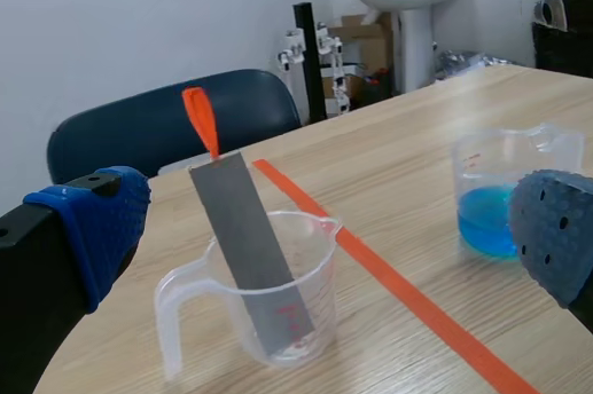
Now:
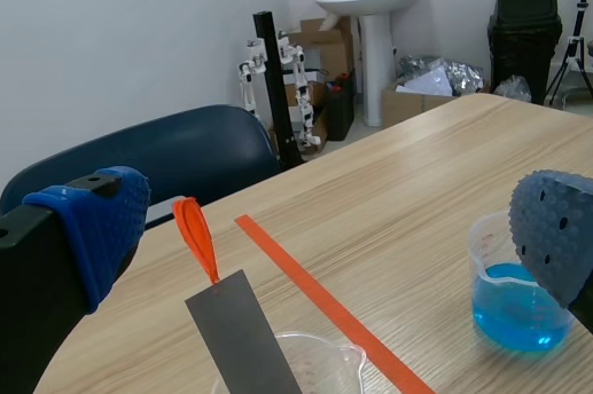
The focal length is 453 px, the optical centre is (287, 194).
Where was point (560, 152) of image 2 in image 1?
[572, 110]
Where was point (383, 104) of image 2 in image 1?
hidden
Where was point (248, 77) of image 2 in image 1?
[286, 66]
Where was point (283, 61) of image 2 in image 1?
[321, 51]
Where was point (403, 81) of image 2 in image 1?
[441, 76]
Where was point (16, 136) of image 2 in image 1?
[67, 104]
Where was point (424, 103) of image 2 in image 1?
hidden
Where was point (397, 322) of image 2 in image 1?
[389, 236]
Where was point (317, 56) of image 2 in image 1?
[356, 51]
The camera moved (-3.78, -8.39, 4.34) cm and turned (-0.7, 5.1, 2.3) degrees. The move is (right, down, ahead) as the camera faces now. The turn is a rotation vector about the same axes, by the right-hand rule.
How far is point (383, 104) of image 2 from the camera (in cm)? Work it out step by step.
In image 1: hidden, so can't triangulate
Estimated depth ≈ 235.6 cm
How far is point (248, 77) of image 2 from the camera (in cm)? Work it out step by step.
In image 1: (286, 66)
Lens distortion: small
Corrected for the turn = (286, 66) rotated by (0.7, -5.1, -2.3) degrees = (240, 60)
Disparity in y = 60 - 77 = -17 px
Pixels from centre = 60 - 194 = -134 px
Depth = (focal length · move down - pixels from centre · move ahead) / disparity = (453 · (-8.39) - (-134) · 4.34) / (-17) = (-3800.67 - (-581.56)) / (-17) = -3219.11 / (-17) = 189.4 cm
